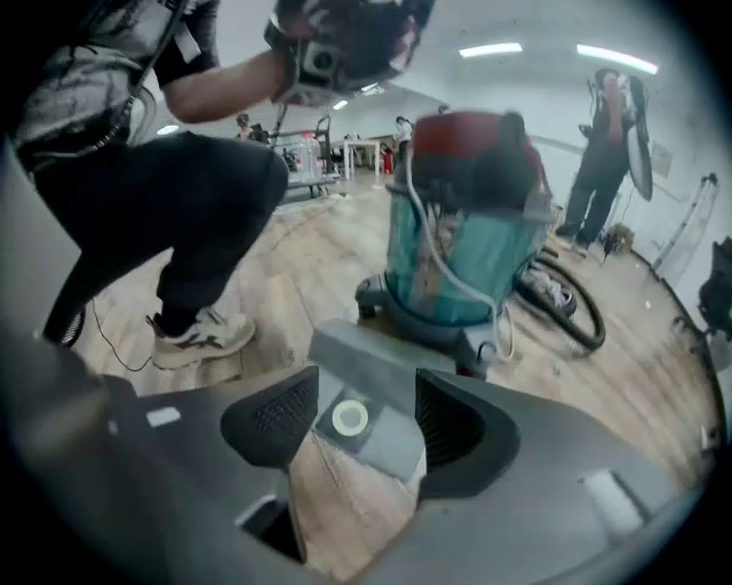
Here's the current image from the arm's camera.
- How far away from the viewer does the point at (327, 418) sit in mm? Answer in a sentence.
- Relative to the camera, the point at (327, 418) sits at a depth of 239 millimeters.
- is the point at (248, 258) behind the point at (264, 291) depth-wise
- Yes.
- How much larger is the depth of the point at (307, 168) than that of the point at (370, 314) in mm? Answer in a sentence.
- The offset in depth of the point at (307, 168) relative to the point at (370, 314) is 933 millimeters.
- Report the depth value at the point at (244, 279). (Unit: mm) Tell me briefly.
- The depth at the point at (244, 279) is 548 millimeters.
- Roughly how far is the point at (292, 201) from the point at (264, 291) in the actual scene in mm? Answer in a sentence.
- The point at (292, 201) and the point at (264, 291) sit about 1294 millimeters from each other.
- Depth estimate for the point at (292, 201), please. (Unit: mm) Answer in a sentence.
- The range from the camera to the point at (292, 201) is 1429 millimeters.
